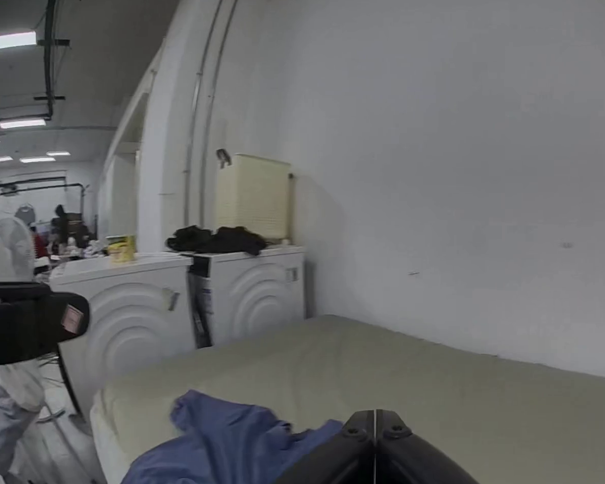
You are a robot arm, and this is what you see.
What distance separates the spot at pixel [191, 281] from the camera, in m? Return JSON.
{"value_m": 1.204}
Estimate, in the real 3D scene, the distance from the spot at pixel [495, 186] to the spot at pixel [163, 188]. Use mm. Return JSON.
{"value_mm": 1984}
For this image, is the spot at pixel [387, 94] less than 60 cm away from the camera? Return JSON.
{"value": false}
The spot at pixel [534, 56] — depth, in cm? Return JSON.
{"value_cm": 79.4}
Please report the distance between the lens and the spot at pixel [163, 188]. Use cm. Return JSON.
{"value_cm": 192.7}
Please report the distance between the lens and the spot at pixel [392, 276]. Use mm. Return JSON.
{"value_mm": 1318}
